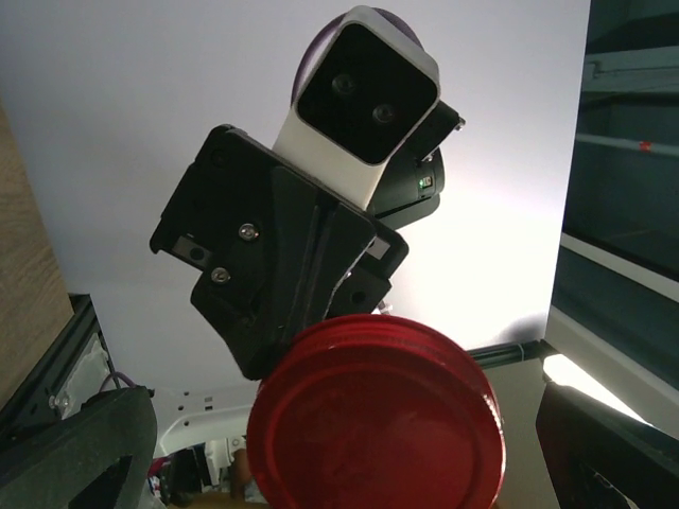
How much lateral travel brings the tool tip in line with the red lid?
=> right by 0.3 inches
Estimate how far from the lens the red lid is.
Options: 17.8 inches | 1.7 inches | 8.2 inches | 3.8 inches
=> 3.8 inches
